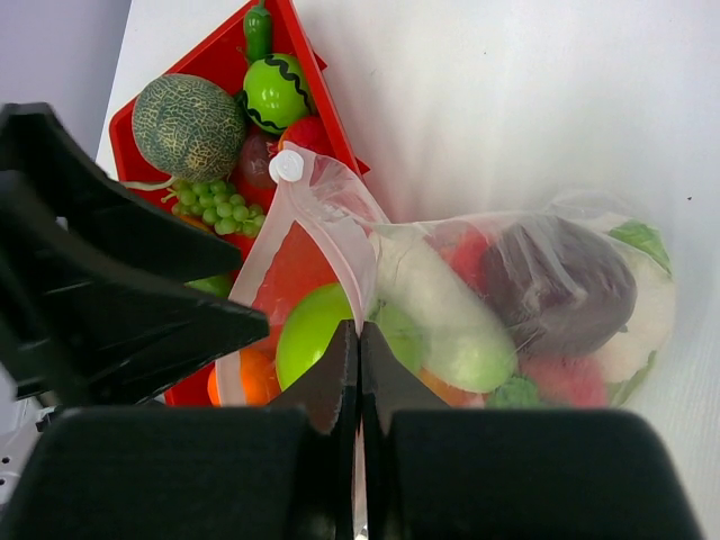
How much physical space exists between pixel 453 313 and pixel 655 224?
0.721 ft

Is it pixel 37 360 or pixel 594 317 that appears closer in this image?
pixel 37 360

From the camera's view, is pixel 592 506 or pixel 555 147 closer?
pixel 592 506

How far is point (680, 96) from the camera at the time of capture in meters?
0.361

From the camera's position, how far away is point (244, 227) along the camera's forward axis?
52.0 cm

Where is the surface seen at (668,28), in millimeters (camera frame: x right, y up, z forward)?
(258, 209, 370)

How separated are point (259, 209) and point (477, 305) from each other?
1.095 ft

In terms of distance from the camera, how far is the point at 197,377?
0.500m

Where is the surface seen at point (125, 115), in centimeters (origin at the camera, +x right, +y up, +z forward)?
(-29.9, 19.9, 54.5)

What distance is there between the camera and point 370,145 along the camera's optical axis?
1.586 feet

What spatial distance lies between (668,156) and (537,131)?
0.109 meters

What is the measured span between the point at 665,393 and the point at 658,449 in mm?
388

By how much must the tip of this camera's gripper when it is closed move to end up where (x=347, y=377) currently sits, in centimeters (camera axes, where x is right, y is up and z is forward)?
(-0.2, -0.3, -5.3)

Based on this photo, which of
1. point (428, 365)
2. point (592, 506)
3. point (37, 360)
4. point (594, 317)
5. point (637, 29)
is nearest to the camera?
point (592, 506)

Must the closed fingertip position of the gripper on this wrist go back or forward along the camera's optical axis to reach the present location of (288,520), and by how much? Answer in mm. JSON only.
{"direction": "back", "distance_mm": 115}

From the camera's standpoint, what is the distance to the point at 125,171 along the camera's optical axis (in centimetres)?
54.0

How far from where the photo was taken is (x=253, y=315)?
200 millimetres

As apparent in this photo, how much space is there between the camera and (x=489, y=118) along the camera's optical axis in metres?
0.429

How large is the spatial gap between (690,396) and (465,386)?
21.4 centimetres

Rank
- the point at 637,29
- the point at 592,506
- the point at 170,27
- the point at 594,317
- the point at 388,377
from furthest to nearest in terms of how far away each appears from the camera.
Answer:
1. the point at 170,27
2. the point at 637,29
3. the point at 594,317
4. the point at 388,377
5. the point at 592,506

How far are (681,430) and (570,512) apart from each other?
40.0 centimetres

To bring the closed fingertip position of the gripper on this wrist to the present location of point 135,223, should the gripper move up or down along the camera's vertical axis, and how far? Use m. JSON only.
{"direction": "up", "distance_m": 0.046}

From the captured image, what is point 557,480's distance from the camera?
31 millimetres

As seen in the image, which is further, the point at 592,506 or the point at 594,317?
the point at 594,317

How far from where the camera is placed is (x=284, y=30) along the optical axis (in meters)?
0.473

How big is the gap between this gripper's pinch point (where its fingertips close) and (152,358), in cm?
9.7

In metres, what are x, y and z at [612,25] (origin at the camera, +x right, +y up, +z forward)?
(0.222, 0.223, 0.389)
